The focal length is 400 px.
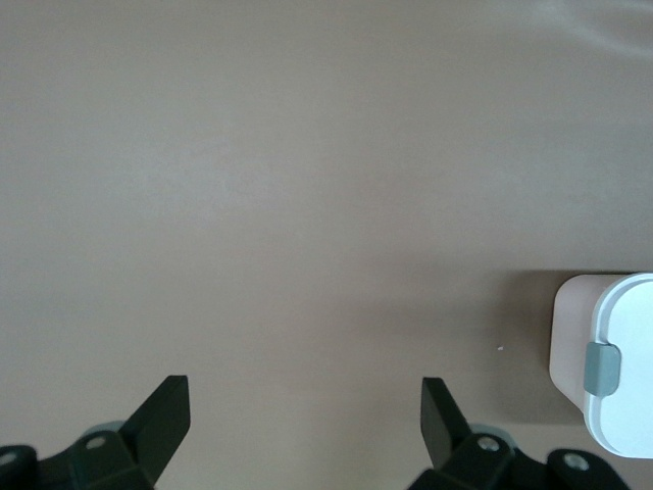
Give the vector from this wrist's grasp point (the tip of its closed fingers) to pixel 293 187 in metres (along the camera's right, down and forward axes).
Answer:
(-0.046, -0.158, 0.449)

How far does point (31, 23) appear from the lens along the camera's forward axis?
1.931 ft

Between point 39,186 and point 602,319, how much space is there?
2.684 feet

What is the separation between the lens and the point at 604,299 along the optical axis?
1.582 ft

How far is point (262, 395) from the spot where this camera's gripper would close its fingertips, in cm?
52.0

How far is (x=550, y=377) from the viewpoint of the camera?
64.3 cm

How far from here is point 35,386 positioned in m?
0.64

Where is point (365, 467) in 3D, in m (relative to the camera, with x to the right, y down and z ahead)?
(0.060, 0.364, 0.657)

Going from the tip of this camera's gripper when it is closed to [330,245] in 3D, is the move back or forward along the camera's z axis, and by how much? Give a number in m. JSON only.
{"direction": "forward", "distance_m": 0.458}

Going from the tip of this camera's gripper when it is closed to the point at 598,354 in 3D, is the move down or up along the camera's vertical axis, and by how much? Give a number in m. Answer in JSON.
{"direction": "down", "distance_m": 0.066}

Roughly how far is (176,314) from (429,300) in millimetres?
405

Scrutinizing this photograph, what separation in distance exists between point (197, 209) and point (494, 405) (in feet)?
1.89

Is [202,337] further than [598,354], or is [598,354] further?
[202,337]

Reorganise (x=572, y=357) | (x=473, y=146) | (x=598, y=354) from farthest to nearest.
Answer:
1. (x=473, y=146)
2. (x=572, y=357)
3. (x=598, y=354)

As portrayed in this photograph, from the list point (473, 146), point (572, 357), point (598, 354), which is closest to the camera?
point (598, 354)

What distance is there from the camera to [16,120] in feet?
1.97

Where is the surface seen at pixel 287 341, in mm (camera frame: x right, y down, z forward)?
(-68, 148, 636)

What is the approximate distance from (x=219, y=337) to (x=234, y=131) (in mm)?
325

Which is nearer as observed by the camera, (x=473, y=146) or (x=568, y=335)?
(x=568, y=335)

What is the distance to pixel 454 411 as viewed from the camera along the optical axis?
124 mm

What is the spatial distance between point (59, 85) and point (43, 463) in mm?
672

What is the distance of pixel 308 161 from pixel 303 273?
17.3 centimetres

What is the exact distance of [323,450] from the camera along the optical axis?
653 millimetres

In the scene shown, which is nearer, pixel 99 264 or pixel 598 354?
pixel 598 354

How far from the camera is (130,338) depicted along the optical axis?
2.078 feet

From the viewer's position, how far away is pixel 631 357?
1.578ft

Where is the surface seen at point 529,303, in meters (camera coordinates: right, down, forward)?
(0.321, 0.087, 0.633)
